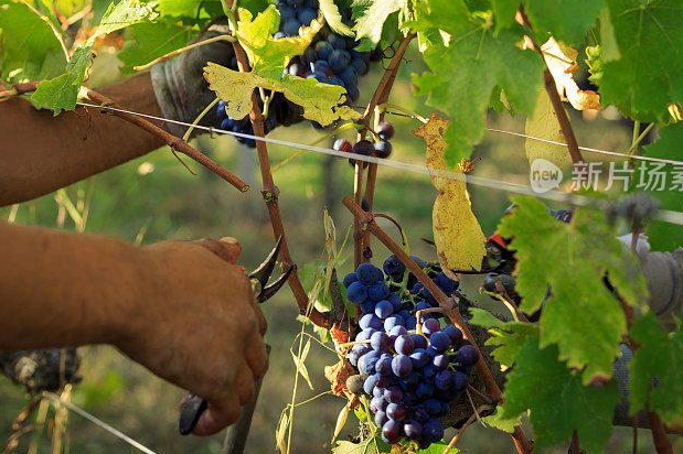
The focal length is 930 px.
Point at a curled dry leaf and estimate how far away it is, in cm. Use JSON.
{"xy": [451, 207], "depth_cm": 84.4}
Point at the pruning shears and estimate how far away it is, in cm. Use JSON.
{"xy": [260, 294], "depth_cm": 83.4}
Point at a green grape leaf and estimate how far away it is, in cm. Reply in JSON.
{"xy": [572, 283], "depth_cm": 65.5}
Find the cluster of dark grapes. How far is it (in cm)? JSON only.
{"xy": [405, 353], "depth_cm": 77.8}
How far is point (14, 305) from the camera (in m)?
0.633
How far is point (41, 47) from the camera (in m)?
1.099
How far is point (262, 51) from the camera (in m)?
0.836
